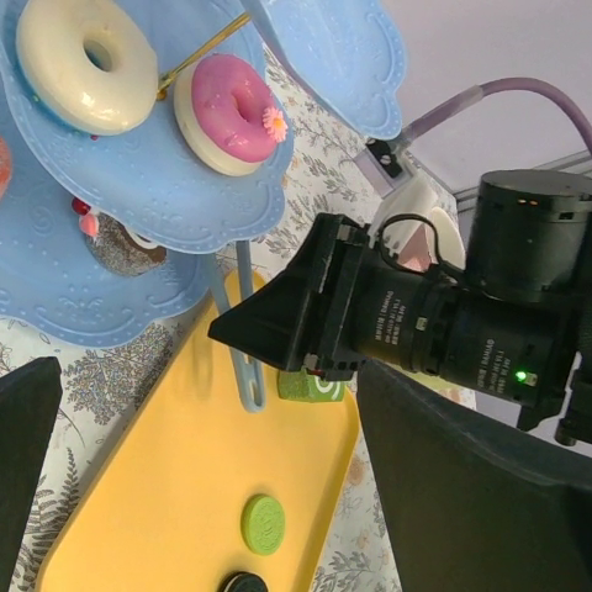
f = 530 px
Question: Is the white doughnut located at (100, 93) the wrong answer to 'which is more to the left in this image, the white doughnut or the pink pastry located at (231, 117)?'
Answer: No

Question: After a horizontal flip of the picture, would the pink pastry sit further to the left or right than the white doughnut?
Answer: Left

